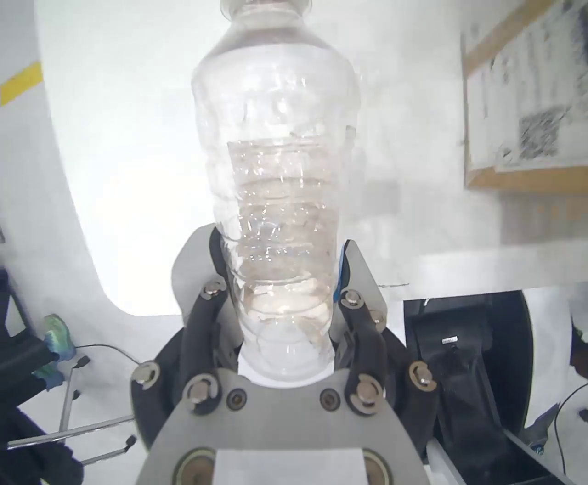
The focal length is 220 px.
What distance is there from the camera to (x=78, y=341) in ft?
3.794

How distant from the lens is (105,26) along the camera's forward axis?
0.199 metres

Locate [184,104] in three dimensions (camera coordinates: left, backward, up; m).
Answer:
(0.099, -0.208, 0.138)

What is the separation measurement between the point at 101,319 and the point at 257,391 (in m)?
1.445

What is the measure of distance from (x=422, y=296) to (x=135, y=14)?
0.405 m

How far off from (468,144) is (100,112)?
36.4 centimetres

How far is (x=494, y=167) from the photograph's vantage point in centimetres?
15.0

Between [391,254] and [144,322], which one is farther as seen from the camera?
[144,322]

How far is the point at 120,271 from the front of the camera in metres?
0.269

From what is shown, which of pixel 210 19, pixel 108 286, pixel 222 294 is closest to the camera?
pixel 222 294

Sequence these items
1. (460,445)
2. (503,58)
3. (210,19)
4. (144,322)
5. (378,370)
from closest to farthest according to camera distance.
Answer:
(378,370) → (503,58) → (210,19) → (460,445) → (144,322)

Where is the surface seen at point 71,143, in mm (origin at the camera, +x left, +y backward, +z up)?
(249, -236, 118)

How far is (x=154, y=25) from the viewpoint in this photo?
19.3cm

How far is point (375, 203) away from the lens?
0.677ft

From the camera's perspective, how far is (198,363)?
6.6 cm

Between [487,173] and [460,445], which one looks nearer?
[487,173]

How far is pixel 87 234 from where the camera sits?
0.865 feet

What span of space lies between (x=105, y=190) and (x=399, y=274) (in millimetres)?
337

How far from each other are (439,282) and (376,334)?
184 mm

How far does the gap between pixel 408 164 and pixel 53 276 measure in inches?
63.72

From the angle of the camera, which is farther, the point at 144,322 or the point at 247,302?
the point at 144,322

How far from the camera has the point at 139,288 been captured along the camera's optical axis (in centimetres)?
27.1

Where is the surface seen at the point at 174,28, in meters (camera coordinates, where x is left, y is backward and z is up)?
(0.107, -0.192, 0.206)
